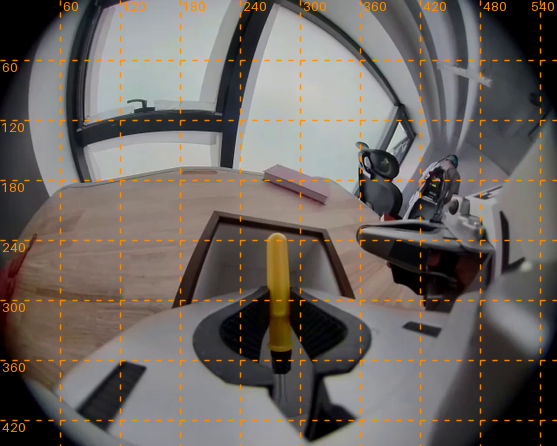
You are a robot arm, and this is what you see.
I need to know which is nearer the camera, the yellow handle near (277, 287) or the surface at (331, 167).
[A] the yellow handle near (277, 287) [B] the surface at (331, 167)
A
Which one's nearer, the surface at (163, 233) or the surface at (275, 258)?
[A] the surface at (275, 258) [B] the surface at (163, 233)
A
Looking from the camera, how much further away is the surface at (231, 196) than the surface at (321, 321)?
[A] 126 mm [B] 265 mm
B
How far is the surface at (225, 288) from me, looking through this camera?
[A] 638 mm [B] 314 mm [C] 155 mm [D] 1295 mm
C
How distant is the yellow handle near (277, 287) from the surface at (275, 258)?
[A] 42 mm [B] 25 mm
B
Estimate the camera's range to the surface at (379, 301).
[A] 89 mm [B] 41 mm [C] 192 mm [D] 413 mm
C
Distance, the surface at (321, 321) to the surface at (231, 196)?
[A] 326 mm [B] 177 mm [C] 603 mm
A
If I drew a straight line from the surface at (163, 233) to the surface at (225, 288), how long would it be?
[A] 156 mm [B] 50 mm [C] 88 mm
A
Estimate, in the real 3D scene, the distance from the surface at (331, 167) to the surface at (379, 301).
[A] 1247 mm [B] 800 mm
A
